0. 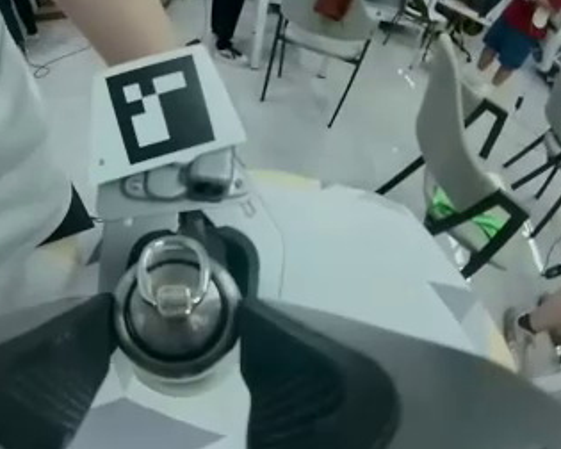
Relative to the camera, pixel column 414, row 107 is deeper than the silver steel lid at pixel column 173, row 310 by 186.9 centimetres.
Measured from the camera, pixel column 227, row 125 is 14.0 centimetres away.
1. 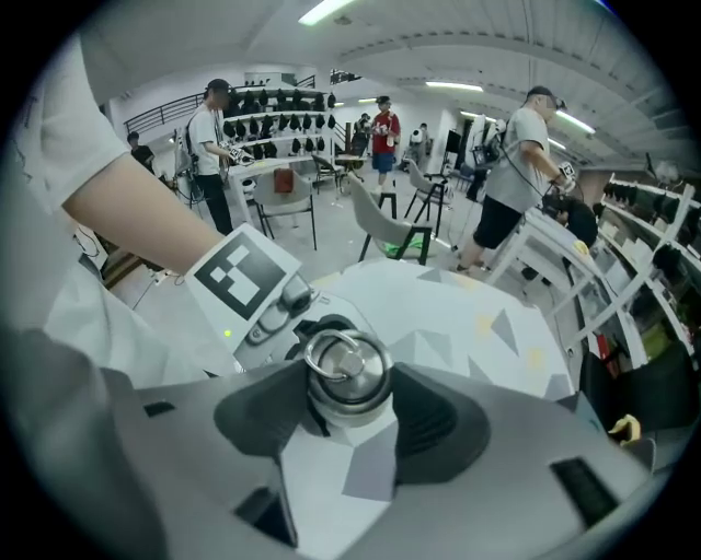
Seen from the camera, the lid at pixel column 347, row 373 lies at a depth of 9.1 centimetres.
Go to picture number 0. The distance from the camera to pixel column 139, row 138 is 12.4 centimetres.
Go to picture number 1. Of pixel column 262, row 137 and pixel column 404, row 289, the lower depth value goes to pixel column 404, row 289.
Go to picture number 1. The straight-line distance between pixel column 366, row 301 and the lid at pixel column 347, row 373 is 21.4 centimetres.
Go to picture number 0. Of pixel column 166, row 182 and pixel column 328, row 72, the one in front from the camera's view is pixel column 166, row 182.
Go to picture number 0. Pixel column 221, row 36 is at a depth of 158.8 centimetres.
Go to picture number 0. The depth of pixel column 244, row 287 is 18.8 centimetres.
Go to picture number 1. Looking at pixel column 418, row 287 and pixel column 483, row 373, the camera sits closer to pixel column 483, row 373.
